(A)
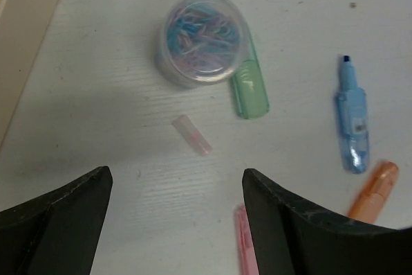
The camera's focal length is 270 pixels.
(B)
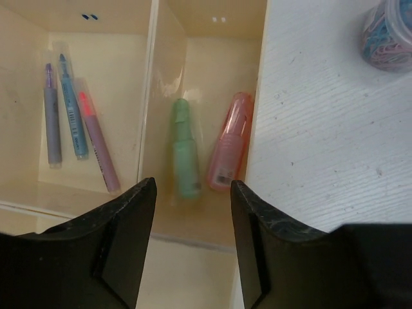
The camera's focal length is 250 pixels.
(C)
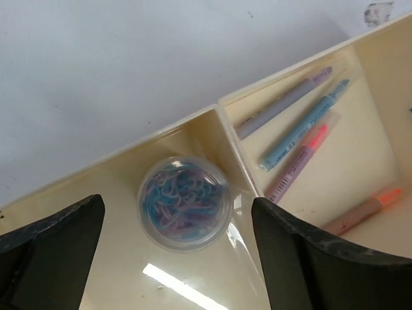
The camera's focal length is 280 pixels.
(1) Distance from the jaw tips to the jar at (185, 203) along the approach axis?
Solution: 0.9 cm
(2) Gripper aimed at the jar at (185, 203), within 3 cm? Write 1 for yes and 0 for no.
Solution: 1
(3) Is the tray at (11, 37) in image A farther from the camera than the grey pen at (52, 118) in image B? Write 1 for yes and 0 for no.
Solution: 0
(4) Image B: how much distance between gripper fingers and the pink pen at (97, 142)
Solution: 13.6 cm
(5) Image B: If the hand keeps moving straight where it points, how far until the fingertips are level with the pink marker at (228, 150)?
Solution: 5.8 cm
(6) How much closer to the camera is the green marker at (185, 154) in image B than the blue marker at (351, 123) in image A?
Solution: 3.5 cm
